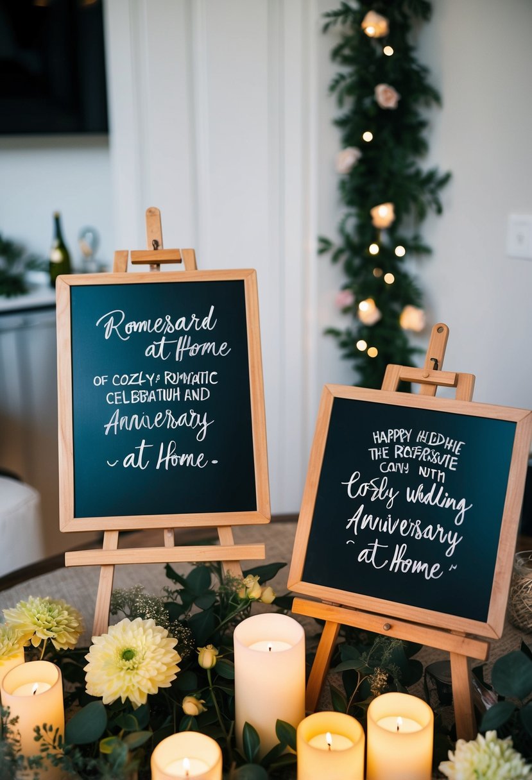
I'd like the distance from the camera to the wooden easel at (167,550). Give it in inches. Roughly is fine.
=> Somewhere near 55 in.
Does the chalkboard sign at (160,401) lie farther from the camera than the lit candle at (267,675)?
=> Yes
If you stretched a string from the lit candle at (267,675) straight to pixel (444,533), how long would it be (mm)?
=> Approximately 260 mm.
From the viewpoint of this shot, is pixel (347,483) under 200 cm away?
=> Yes
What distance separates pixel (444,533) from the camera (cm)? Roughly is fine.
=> That's 127 cm.
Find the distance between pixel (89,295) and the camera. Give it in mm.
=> The depth is 1433 mm.
